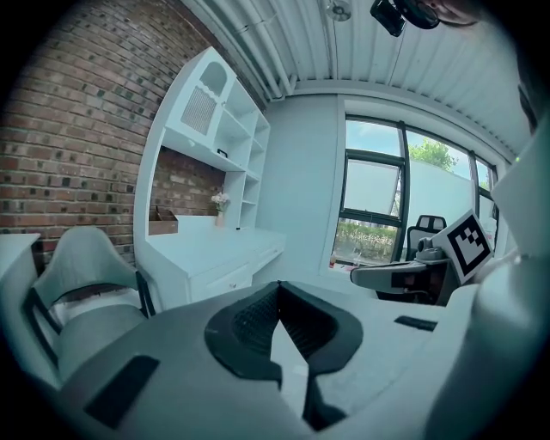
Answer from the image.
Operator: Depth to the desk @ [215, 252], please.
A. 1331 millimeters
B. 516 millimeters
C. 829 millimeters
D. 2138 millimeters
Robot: B. 516 millimeters
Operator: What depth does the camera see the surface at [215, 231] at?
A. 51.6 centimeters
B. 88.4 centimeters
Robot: B. 88.4 centimeters
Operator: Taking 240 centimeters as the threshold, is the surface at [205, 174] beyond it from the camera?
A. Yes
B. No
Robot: B. No
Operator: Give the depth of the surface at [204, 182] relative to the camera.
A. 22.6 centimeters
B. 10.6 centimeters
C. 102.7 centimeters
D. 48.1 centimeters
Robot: C. 102.7 centimeters
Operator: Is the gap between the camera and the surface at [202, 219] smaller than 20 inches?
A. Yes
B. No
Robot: B. No
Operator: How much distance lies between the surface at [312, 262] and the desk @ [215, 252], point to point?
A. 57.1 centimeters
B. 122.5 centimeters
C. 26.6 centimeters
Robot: B. 122.5 centimeters
